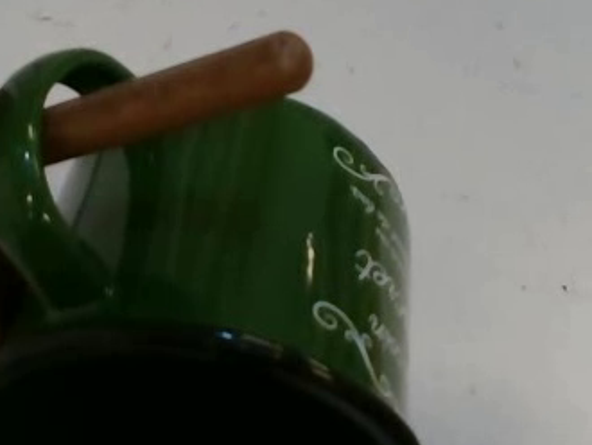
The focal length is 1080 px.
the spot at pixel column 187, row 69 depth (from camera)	16.9 cm.
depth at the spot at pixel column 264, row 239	19.1 cm.
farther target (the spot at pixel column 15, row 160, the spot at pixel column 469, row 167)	The spot at pixel column 469, row 167.
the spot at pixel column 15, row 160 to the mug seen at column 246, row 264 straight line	4.2 cm.
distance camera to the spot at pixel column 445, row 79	40.2 cm.
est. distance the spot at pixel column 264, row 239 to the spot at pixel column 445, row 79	22.7 cm.
